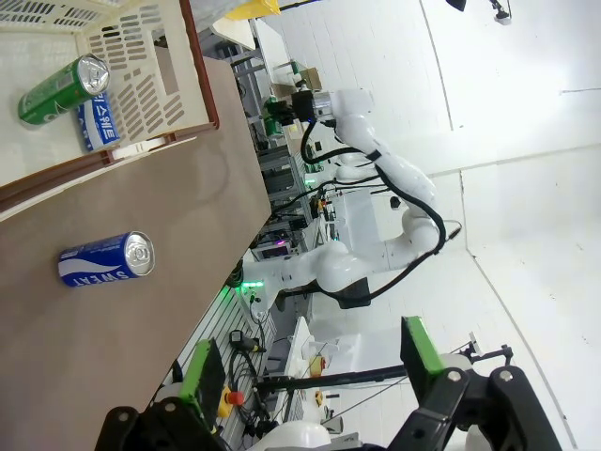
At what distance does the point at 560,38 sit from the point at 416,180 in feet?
14.157

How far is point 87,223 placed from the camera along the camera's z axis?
427mm

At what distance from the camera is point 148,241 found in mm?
372

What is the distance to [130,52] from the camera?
1.337ft

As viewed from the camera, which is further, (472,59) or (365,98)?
(472,59)

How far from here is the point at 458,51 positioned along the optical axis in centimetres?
354.5

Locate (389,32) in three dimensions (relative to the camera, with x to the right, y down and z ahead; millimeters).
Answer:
(1105, -2497, 3694)

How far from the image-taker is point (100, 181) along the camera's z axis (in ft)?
1.530

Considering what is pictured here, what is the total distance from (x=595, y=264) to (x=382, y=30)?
3.942 metres

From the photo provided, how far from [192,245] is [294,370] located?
795 millimetres

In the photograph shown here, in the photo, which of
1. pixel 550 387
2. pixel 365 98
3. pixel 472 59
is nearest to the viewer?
pixel 365 98

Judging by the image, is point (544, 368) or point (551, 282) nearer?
point (544, 368)

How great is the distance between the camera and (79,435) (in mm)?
312

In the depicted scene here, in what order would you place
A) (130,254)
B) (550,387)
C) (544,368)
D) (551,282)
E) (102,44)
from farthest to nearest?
1. (551,282)
2. (544,368)
3. (550,387)
4. (102,44)
5. (130,254)

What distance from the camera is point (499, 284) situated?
3.572 m

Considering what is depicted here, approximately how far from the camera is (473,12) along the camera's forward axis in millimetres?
3250

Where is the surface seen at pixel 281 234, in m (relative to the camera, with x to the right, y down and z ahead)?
(-0.201, 0.035, 3.388)

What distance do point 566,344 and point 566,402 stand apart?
2.272ft

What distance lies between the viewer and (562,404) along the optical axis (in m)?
1.802

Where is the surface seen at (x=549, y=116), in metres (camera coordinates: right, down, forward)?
(3.299, -1.512, 3.494)

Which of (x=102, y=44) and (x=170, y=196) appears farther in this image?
(x=170, y=196)

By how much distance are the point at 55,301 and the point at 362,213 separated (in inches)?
125.14

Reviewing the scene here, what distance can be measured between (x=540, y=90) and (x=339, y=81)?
272.7 centimetres
